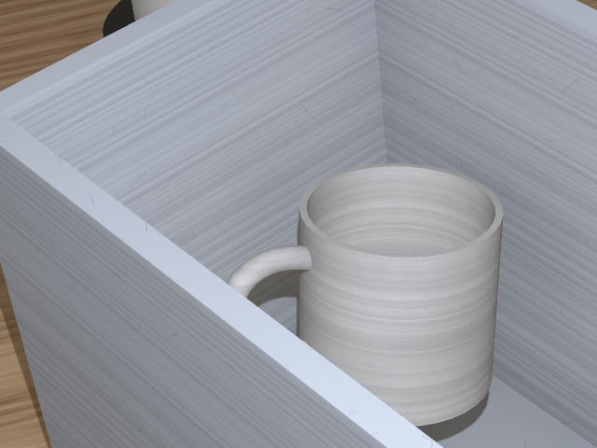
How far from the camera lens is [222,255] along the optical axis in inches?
28.57

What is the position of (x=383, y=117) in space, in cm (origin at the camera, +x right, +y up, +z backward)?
(3.8, 4.7, -75.4)

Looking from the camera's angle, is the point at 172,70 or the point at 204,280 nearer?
the point at 204,280

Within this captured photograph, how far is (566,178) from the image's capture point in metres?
0.67

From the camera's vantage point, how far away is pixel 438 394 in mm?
675

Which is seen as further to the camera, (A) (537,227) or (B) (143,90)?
(A) (537,227)

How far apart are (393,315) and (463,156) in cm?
9.7

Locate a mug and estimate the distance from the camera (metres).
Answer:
[397,300], 0.652 metres

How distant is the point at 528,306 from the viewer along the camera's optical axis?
0.74 metres

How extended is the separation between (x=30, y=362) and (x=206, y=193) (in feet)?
0.33

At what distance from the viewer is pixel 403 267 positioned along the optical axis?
25.39 inches

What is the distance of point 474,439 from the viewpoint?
759 mm

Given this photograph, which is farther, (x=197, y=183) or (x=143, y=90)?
(x=197, y=183)

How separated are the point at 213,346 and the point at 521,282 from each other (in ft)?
0.77

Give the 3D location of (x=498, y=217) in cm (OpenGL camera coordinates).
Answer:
(7.9, 0.3, -67.2)

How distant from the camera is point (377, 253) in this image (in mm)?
645

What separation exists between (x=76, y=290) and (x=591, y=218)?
207 millimetres

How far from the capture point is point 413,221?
0.72 m
